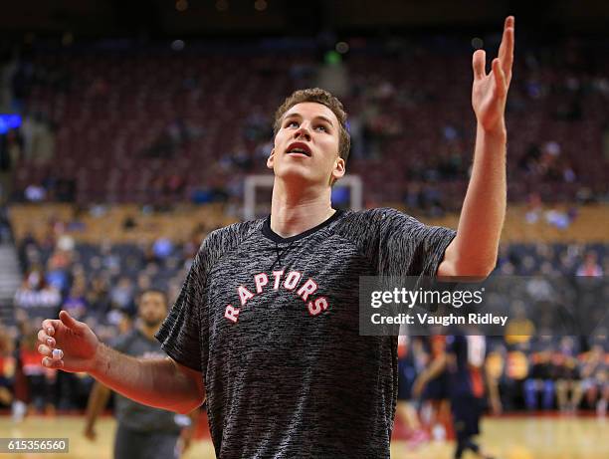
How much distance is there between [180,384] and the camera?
8.23ft

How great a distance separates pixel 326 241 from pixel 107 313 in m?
14.1

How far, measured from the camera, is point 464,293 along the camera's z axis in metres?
2.05

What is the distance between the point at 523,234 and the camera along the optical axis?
1827 cm

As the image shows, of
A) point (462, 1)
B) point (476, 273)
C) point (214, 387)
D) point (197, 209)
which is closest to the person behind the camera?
point (476, 273)

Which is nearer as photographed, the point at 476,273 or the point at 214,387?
the point at 476,273

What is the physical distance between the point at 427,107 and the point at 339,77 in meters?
3.00

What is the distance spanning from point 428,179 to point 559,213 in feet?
11.0

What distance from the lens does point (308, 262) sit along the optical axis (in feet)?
7.29

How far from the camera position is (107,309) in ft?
52.1

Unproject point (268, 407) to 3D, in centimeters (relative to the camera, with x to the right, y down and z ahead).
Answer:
(-10, 47, 213)

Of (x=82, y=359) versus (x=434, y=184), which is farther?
(x=434, y=184)

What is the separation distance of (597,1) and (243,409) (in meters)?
23.8

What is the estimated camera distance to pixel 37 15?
81.1 feet

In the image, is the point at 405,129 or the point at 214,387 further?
the point at 405,129

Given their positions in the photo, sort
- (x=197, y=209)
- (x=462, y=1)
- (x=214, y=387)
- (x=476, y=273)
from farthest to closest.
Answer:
(x=462, y=1) → (x=197, y=209) → (x=214, y=387) → (x=476, y=273)

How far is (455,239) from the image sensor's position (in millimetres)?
1880

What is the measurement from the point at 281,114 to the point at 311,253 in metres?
0.54

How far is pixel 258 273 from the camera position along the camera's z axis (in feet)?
7.45

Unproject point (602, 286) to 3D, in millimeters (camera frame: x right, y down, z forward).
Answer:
(4096, 780, 11117)

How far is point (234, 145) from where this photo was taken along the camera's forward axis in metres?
22.6

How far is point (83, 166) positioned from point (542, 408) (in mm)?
13808

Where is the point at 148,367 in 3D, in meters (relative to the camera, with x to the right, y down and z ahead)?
(-0.48, 0.42, 2.48)
